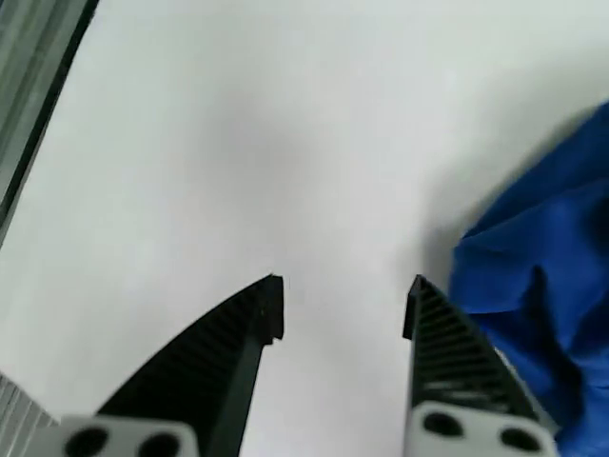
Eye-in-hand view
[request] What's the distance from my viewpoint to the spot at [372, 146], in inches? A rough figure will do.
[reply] 10 inches or so.
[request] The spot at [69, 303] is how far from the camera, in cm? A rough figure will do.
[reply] 31 centimeters, roughly.
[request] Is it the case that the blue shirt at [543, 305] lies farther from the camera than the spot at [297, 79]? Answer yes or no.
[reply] No.
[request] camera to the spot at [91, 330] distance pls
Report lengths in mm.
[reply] It's about 298 millimeters away.
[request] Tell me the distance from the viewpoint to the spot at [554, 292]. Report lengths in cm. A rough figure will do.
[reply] Approximately 20 centimeters.
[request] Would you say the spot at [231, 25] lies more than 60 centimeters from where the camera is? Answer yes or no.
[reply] No.
